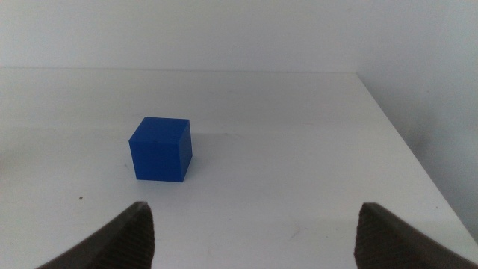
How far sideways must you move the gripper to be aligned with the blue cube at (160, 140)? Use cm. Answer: left 8.5 cm
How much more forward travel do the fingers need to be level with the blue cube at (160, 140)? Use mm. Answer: 214 mm
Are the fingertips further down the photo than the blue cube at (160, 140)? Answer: yes
